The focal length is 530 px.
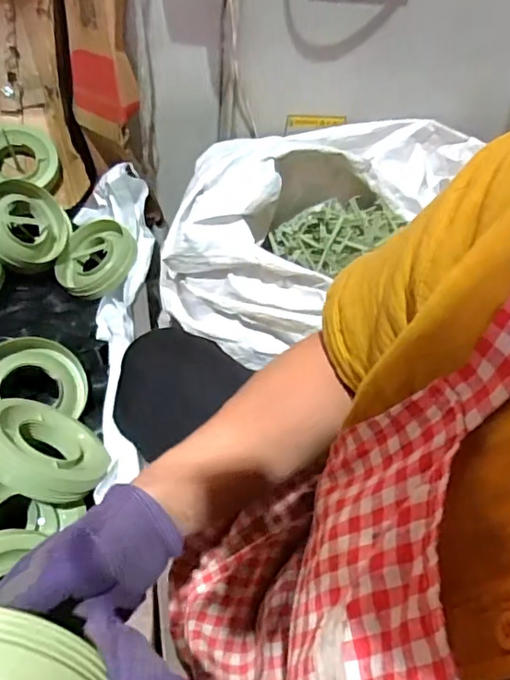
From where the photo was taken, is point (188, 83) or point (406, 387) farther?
point (188, 83)

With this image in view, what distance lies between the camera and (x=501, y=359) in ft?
0.72

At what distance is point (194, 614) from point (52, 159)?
78.9 centimetres

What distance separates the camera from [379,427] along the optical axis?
0.901 ft

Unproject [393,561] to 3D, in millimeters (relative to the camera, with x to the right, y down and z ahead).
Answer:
(57, 91, 216)

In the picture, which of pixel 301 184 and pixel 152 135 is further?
pixel 152 135

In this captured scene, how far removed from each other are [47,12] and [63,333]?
0.59m

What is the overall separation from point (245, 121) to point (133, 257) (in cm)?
27.8

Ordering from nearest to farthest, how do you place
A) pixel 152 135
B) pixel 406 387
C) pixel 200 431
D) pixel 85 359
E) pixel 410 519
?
pixel 410 519
pixel 406 387
pixel 200 431
pixel 85 359
pixel 152 135

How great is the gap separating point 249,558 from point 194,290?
0.37m

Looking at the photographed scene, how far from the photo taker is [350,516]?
0.26 m

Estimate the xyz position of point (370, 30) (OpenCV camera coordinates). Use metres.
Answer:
(0.167, -0.445, 0.776)

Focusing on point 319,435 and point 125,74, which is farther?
point 125,74

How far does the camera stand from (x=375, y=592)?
8.60 inches

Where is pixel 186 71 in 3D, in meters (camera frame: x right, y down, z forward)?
(-0.108, -0.420, 0.841)

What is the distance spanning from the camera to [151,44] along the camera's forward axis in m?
0.79

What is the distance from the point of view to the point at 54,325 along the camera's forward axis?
772mm

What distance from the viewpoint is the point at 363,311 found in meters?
0.33

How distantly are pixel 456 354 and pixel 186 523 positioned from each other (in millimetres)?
200

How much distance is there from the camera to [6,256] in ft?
2.56

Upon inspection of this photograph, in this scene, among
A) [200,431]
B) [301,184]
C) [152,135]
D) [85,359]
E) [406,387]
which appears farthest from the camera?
[152,135]

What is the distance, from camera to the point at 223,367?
0.60 metres

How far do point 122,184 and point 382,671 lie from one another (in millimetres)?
771
